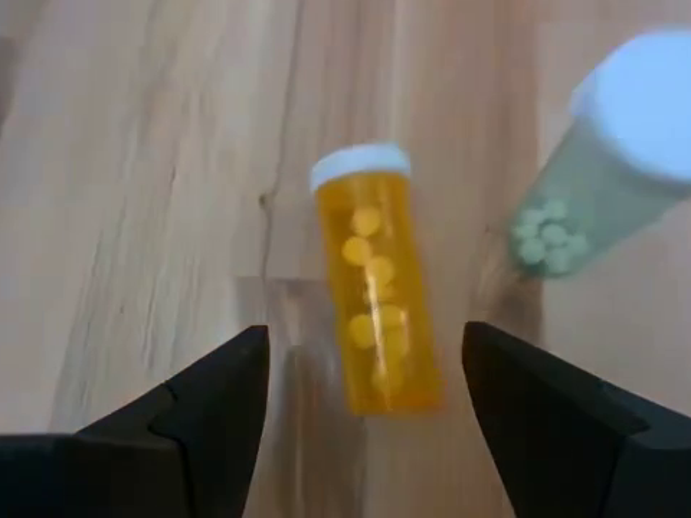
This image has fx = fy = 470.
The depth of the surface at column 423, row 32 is 14.9 centimetres.
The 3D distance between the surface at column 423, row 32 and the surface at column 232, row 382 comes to 12.6 centimetres.
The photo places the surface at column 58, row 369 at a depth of 12.4 centimetres.
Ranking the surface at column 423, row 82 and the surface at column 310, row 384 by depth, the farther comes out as the surface at column 423, row 82.
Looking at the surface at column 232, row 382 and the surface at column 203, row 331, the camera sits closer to the surface at column 232, row 382.
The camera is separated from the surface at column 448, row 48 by 14.7 centimetres.
